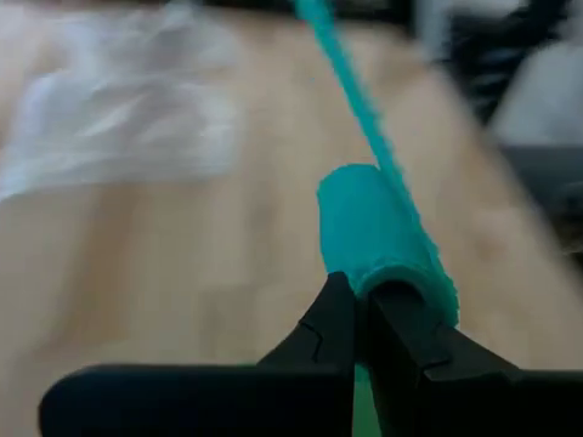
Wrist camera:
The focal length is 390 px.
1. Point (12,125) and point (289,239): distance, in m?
Somewhere around 0.246 m.
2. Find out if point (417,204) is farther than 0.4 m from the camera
No.
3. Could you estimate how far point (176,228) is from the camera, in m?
Estimated at 0.277 m.
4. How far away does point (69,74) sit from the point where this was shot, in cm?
The depth is 39.0 cm.
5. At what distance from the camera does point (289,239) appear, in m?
It's 0.280 m away.
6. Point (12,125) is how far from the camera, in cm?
I'd say 33.1 cm.
